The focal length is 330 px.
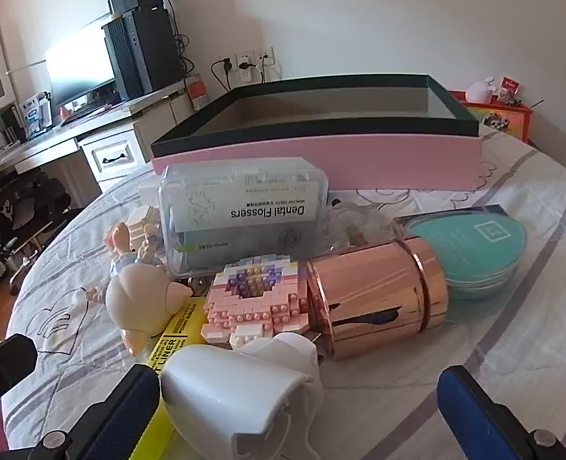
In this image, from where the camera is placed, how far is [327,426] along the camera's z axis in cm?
11.0

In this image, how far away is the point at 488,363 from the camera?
0.380 feet

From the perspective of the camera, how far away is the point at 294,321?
141 millimetres

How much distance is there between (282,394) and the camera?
0.266ft

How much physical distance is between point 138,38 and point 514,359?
1.393 meters

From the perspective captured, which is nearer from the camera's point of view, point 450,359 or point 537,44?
point 450,359

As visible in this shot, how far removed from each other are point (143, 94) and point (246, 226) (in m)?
1.276

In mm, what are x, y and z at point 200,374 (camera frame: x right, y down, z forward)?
(-26, 45, 96)

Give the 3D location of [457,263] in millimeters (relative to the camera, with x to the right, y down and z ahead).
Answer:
(77, 13, 133)

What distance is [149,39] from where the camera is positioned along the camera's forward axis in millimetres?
1097

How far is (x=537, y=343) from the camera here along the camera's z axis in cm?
11.5

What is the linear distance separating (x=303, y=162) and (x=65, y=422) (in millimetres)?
192

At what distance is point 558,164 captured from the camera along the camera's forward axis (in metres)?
0.262

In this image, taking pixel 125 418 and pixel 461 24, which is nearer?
pixel 125 418

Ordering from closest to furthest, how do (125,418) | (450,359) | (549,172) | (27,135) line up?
(125,418), (450,359), (549,172), (27,135)

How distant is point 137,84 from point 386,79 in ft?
3.630

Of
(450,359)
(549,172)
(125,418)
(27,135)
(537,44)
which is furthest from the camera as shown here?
(27,135)

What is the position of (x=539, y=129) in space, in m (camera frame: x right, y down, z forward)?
(1.167, -0.519, 1.162)

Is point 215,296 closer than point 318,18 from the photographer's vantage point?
Yes

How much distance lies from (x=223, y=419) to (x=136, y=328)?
0.310 ft

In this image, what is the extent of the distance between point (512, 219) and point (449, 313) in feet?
0.216

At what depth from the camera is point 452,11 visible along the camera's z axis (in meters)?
1.019

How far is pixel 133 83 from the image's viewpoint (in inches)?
45.38
